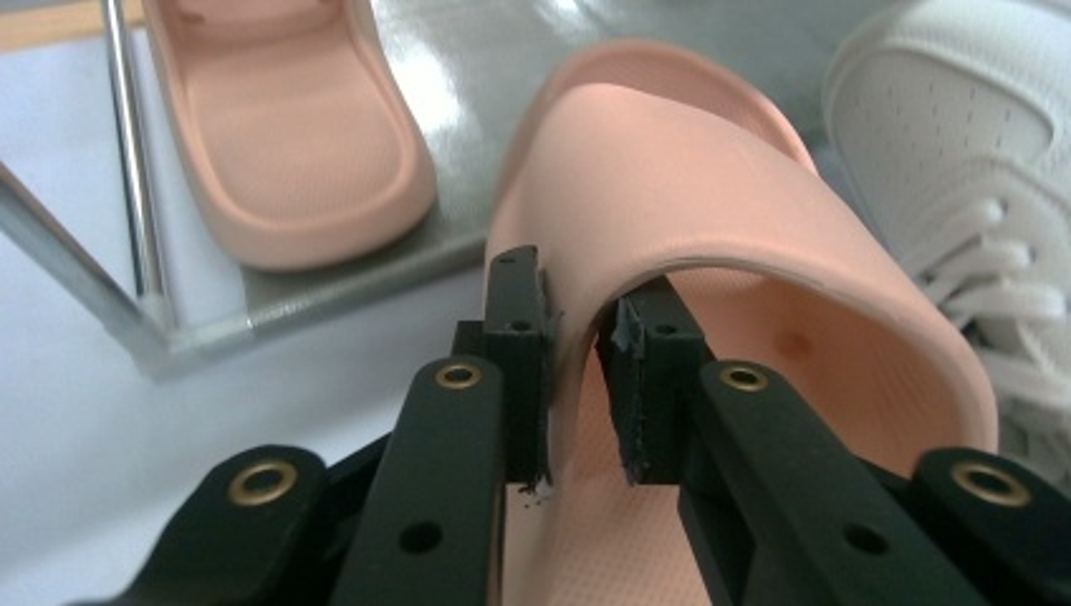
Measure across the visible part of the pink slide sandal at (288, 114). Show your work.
True size ~ 8.6 cm
Edges: (179, 151), (392, 80)
Size in the image = sqrt((392 - 179)**2 + (151 - 80)**2) = 225 px
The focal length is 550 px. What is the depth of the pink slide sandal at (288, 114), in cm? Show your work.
Distance = focal length * true size / size in the image = 550 * 8.6 / 225 = 21.0 cm
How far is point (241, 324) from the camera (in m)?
0.19
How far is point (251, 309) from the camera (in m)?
0.19
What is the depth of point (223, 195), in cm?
19.0
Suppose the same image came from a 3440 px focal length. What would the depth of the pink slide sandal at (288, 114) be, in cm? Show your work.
Distance = focal length * true size / size in the image = 3440 * 8.6 / 225 = 131.5 cm
